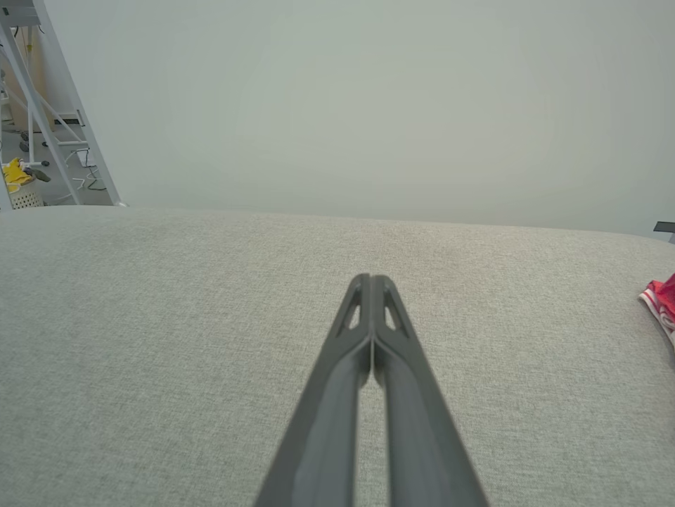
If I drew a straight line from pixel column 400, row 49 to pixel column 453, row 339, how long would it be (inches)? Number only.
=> 18.7
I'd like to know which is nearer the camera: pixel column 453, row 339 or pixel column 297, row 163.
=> pixel column 453, row 339
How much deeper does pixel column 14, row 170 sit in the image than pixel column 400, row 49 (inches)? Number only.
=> 34.0
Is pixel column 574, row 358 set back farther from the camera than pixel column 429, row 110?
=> No
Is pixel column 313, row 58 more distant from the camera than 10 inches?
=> Yes
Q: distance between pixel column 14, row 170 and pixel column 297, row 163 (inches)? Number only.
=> 55.8
